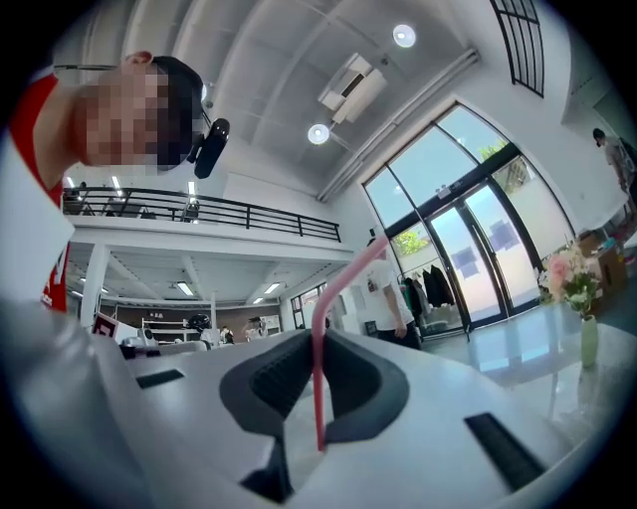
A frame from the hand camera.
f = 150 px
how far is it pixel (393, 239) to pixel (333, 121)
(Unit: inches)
Best guess: 127.9 inches.
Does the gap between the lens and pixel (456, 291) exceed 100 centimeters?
Yes
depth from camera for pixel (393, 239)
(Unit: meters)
Depth: 3.333 meters.
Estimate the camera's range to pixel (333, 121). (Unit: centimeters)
Estimated at 298.4 centimeters.
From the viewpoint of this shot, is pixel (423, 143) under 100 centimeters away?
No
